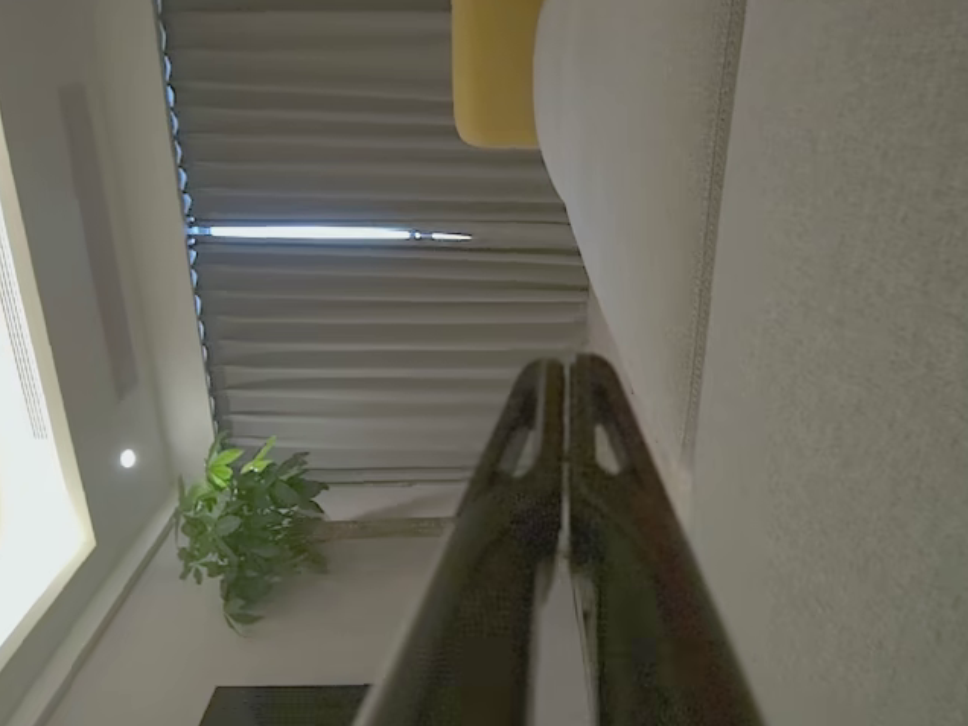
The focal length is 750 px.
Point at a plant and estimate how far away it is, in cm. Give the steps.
Pixel: (250, 509)
Endpoints: (182, 569), (306, 475)
Apparent size = sqrt((306 - 182)^2 + (569 - 475)^2) = 156 px
Actual size: about 70.2 cm
Depth = focal length * actual size / apparent size = 750 * 70.2 / 156 = 337.5 cm
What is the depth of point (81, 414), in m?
3.330
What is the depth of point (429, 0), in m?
3.423
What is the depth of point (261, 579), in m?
3.356
